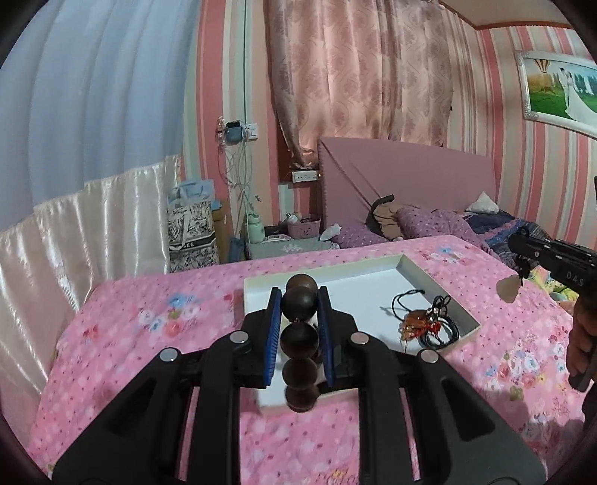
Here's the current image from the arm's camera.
Between the shallow white tray located at [358, 295] and the amber-red pendant located at [420, 325], which is at greater depth? -> The shallow white tray.
Could you work out the distance between the amber-red pendant located at [420, 325] and the shallow white tray located at [358, 295]? -> 0.128 meters.
Which one is closer to the lens, the point at [260, 304] or the point at [400, 116], in this image? -> The point at [260, 304].
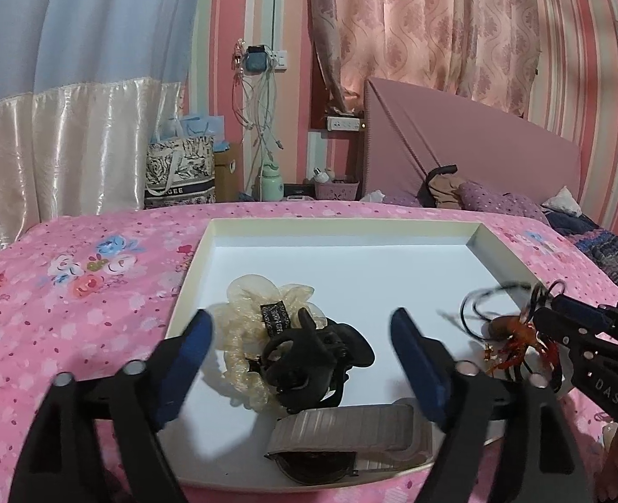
Between the white tray located at [344, 229] and the point at [516, 161], which is at greater depth? -> The point at [516, 161].
Could you work out the distance between the white tray located at [344, 229] and the point at [323, 466]? -> 0.230 meters.
Which one is closer to the lens, the point at [523, 193] or the point at [323, 466], in this image? -> The point at [323, 466].
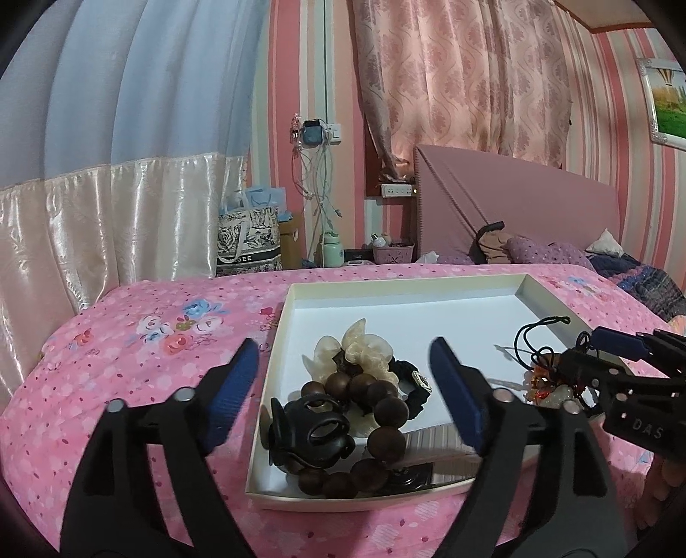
Between the striped strip located at [433, 442] and the cream scrunchie located at [355, 353], which is at greater depth? -> The cream scrunchie.
Could you work out the distance between the striped strip located at [433, 442] and the tray located at [398, 286]? -> 0.220 meters.
Which one is closer to the lens, the tray located at [398, 286] or the black scrunchie located at [409, 384], in this image? -> The black scrunchie.
